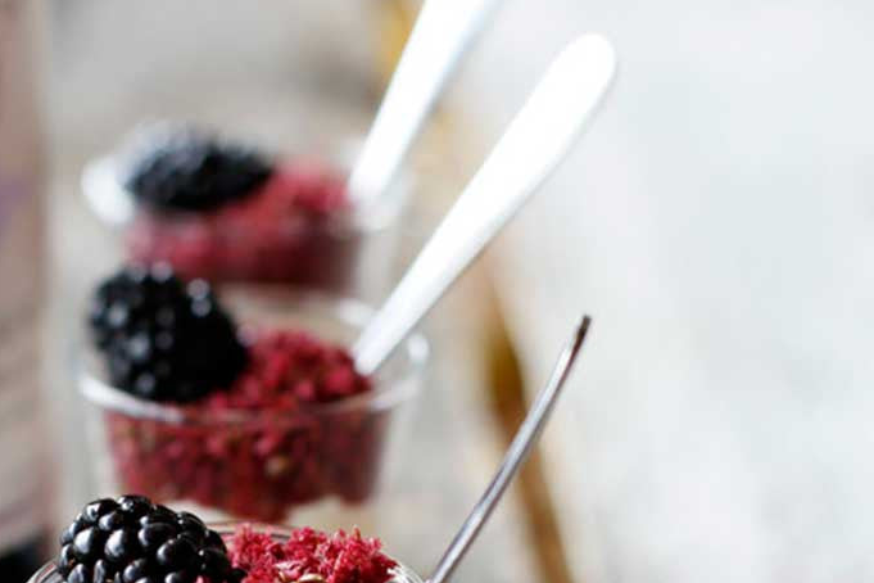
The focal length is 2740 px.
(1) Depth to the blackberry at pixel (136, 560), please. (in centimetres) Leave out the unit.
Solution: 39
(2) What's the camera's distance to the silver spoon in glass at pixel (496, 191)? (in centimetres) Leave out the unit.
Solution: 41
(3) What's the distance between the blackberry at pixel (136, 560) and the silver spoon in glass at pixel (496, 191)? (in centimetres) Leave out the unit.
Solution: 8
